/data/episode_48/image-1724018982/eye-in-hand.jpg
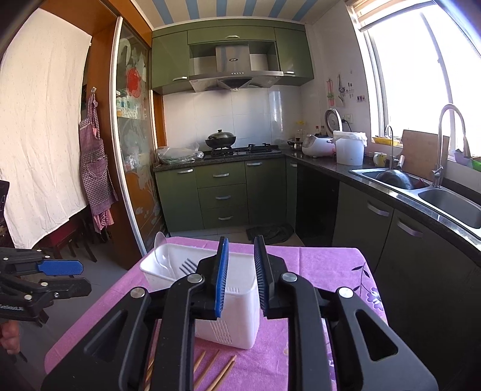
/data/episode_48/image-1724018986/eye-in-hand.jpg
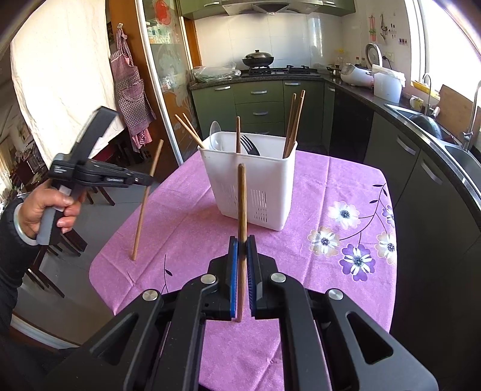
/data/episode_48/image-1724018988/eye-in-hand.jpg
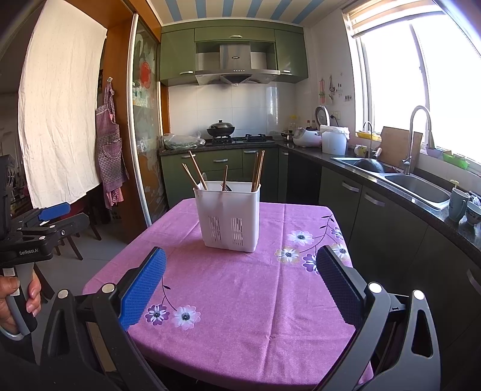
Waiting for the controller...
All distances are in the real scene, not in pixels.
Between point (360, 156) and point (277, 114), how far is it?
About 143.9 cm, straight-line.
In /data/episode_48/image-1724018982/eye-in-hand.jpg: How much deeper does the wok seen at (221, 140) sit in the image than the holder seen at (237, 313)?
Approximately 159.6 cm.
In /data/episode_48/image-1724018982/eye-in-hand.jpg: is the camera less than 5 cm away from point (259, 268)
nope
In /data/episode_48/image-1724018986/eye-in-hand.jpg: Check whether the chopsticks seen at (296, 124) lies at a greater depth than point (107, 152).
nope
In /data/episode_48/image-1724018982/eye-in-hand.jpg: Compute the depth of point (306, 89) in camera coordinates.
186.9 cm.
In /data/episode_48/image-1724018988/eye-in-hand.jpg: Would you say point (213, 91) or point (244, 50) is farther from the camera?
Point (213, 91) is farther.
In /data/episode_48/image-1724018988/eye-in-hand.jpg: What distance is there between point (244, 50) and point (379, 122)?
Best guess: 165.6 cm.
